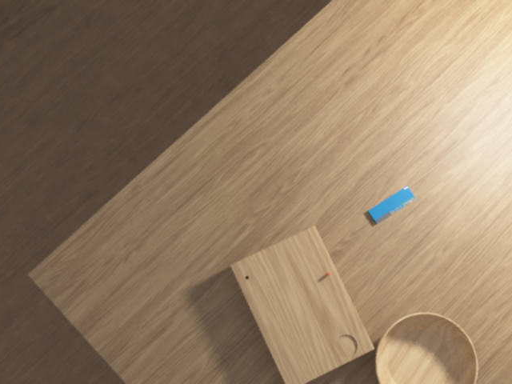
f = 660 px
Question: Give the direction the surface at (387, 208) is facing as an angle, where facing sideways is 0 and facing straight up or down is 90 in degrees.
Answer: 90°.

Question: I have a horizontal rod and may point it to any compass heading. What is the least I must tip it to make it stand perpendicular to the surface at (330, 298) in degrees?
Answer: 90°.

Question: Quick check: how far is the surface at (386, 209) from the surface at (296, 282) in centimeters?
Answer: 20.8 centimetres.

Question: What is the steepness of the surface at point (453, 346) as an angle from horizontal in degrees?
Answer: 36°.

